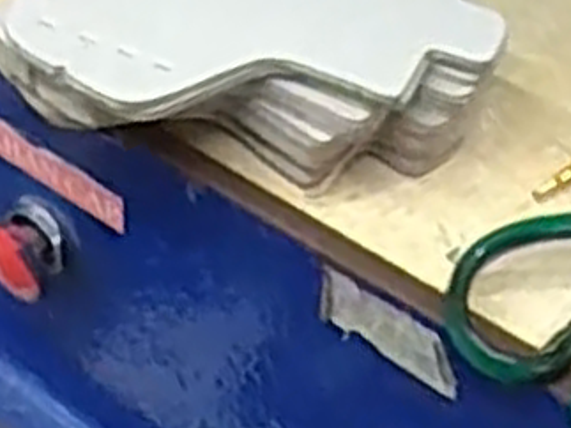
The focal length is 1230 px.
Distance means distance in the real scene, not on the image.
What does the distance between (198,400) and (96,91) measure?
0.173 metres

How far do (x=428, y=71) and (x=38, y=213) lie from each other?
0.560 feet

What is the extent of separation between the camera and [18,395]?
588mm

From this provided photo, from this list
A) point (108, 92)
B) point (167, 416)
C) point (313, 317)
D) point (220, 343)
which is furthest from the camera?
point (167, 416)

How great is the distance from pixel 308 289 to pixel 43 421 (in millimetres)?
211

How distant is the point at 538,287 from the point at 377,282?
0.195 ft

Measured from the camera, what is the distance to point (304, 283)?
421 millimetres

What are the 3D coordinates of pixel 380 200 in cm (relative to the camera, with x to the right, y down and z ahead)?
(3.4, -0.5, 44.5)

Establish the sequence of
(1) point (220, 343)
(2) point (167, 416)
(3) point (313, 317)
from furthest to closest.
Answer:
(2) point (167, 416), (1) point (220, 343), (3) point (313, 317)

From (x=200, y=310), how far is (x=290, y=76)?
10.7cm

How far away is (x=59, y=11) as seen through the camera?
0.412m

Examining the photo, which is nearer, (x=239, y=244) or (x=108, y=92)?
(x=108, y=92)

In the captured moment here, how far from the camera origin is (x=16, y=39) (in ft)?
1.313

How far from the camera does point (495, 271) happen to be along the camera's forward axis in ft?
1.385

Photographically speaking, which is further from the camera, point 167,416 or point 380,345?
point 167,416

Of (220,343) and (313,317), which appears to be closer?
(313,317)

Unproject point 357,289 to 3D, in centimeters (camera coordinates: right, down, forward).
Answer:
(2.4, 2.4, 40.9)

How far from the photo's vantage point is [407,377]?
417 mm

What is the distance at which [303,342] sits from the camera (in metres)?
0.441

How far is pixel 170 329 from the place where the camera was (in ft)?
1.645

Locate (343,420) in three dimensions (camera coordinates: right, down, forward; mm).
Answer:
(21, 74, 452)

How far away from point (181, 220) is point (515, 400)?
136 mm

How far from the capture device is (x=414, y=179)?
45.5 cm
